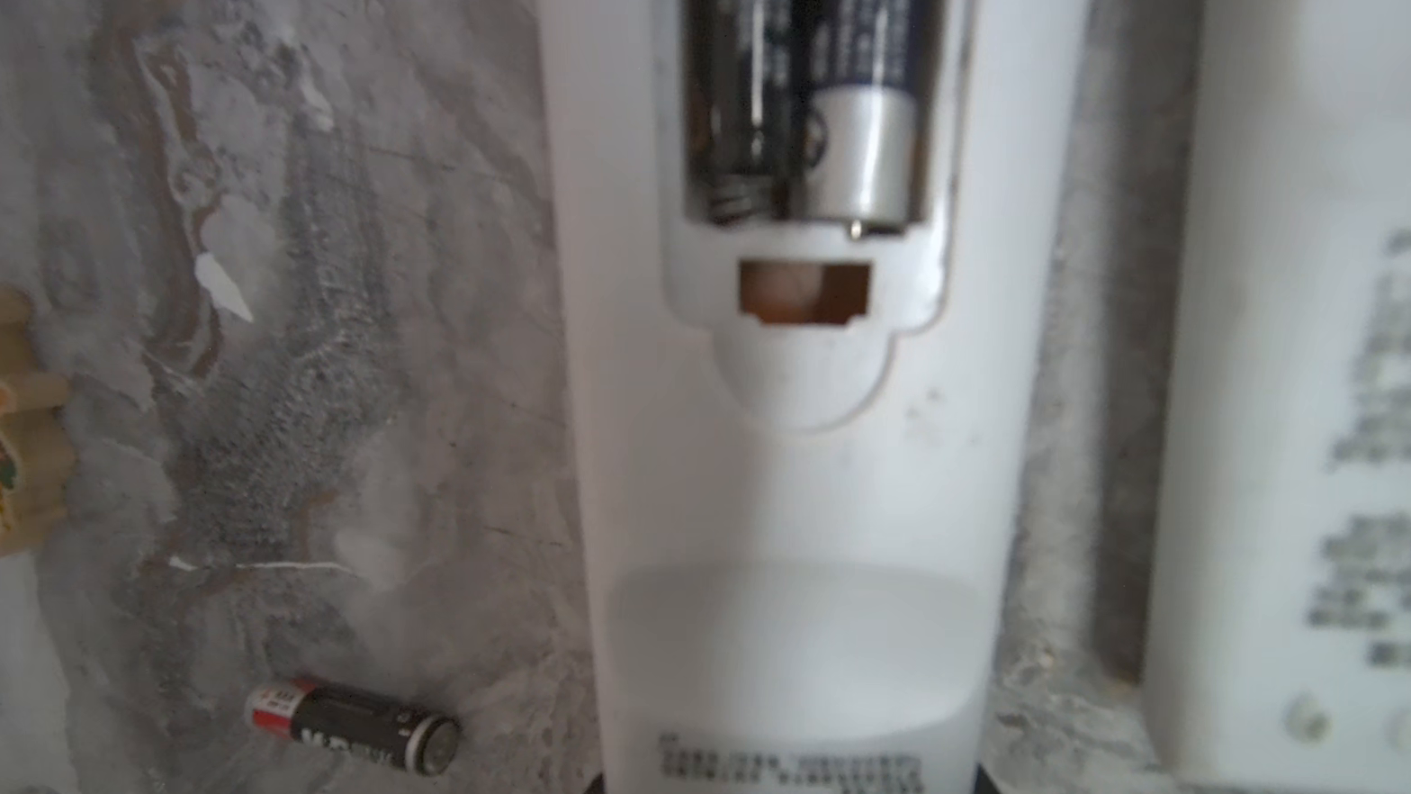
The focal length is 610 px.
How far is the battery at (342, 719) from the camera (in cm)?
12.6
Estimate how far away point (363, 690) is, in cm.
12.5
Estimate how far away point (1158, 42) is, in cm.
6.4
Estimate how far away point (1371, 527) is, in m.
0.056
